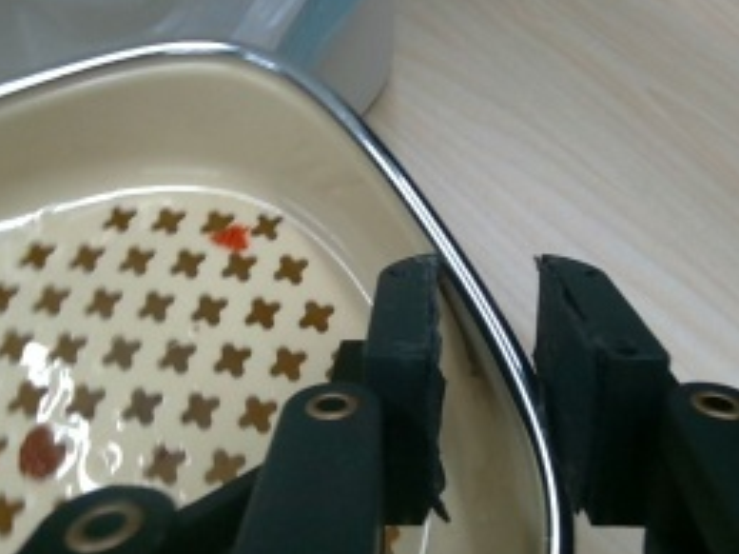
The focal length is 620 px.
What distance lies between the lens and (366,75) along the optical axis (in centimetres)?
26.5

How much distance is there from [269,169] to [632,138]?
178 millimetres

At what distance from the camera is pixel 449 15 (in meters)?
0.31

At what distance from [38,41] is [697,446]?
156mm

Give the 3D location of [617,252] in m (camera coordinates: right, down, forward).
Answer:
(0.101, -0.010, 0.243)

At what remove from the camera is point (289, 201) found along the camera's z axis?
0.17 metres

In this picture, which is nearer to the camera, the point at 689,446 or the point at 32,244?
the point at 689,446

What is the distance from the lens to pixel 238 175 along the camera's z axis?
0.17m

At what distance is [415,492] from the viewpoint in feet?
0.26

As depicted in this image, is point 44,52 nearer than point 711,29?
Yes

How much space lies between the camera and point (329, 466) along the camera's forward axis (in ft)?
0.20

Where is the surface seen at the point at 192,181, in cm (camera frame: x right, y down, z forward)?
(-4.6, -2.5, 16.9)

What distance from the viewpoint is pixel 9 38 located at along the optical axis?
14.8 cm

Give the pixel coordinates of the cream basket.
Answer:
[184,69]

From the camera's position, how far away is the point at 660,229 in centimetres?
24.6

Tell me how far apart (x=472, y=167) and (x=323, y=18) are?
0.11 metres

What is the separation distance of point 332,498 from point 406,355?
2.2cm

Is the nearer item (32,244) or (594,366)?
(594,366)
